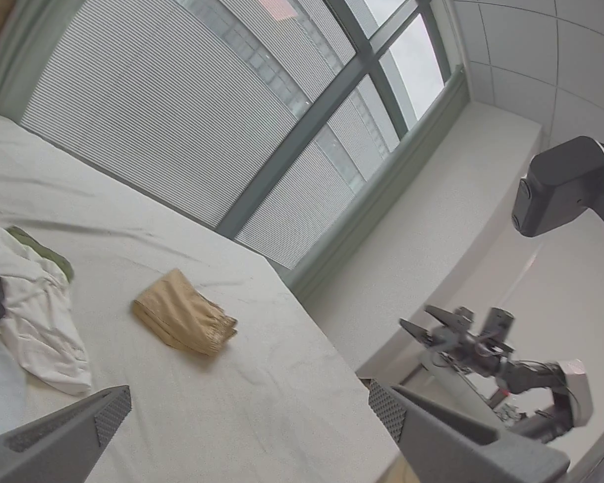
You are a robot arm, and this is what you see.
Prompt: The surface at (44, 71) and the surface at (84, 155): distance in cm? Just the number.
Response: 46.9

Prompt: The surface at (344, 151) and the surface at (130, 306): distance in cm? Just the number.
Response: 179.6

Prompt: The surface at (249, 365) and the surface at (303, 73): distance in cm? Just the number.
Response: 164.9

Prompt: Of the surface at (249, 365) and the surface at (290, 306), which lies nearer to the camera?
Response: surface at (249, 365)

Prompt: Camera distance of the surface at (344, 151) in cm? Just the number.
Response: 191.3

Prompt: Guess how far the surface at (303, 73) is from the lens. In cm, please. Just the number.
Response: 149.3

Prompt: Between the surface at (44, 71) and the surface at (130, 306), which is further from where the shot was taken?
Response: surface at (44, 71)

